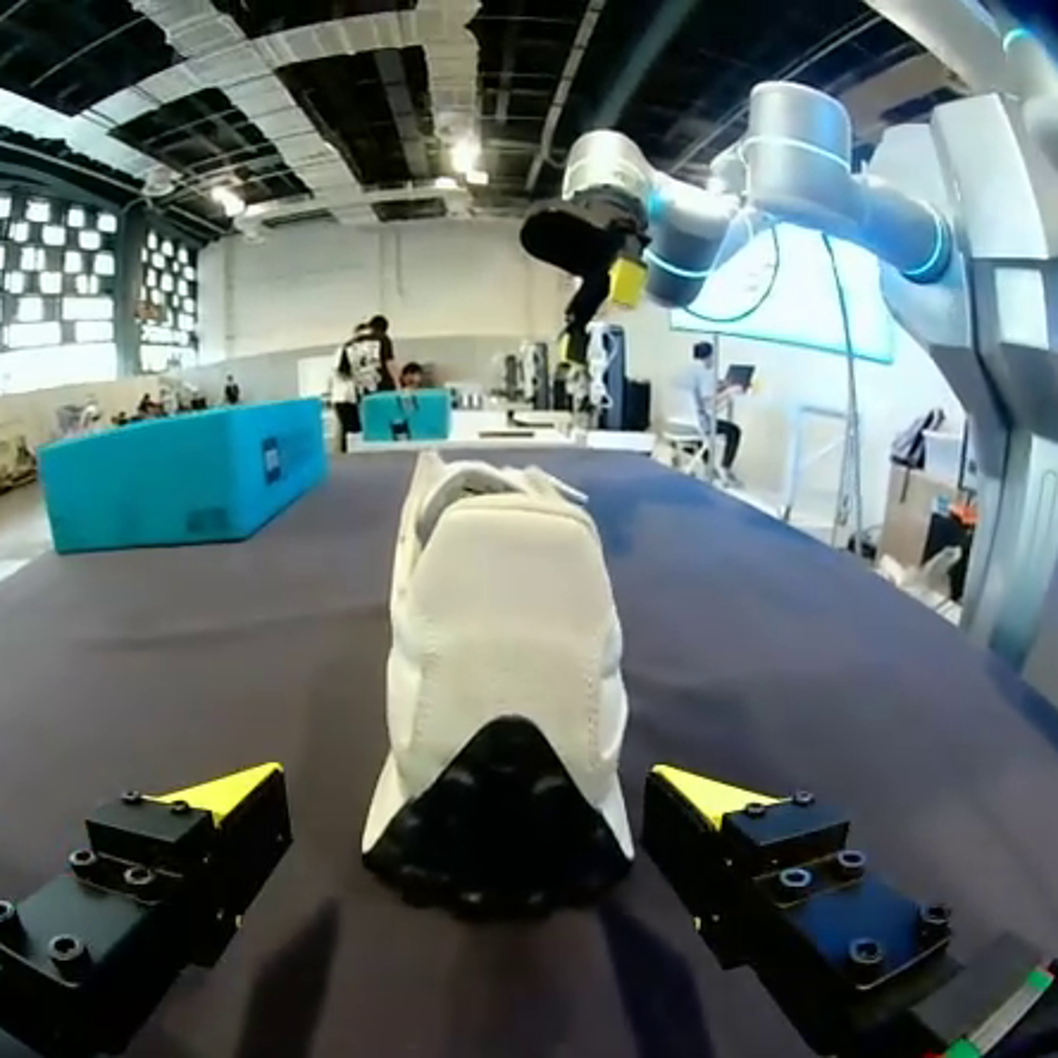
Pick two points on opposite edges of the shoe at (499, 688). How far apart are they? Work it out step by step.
True span: about 6.1 cm
Edges: (388, 676), (625, 703)
Span in pixels = sqrt((625 - 388)^2 + (703 - 676)^2) = 239 px
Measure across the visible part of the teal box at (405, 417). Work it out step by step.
True span: about 28.6 cm
Edges: (363, 417), (449, 417)
Span in pixels = 449 - 363 = 86 px
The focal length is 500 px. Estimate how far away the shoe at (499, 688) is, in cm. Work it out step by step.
Depth = focal length * true span / span in pixels = 500 * 6.1 / 239 = 12.8 cm
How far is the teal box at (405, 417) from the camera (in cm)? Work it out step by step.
Depth = focal length * true span / span in pixels = 500 * 28.6 / 86 = 166.3 cm
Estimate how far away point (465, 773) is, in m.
0.113
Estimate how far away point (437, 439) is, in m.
1.627
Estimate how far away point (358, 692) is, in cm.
24.9
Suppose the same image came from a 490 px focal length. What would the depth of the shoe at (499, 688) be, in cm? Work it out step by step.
Depth = focal length * true span / span in pixels = 490 * 6.1 / 239 = 12.5 cm
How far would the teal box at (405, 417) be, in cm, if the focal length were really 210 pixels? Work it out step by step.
Depth = focal length * true span / span in pixels = 210 * 28.6 / 86 = 69.8 cm
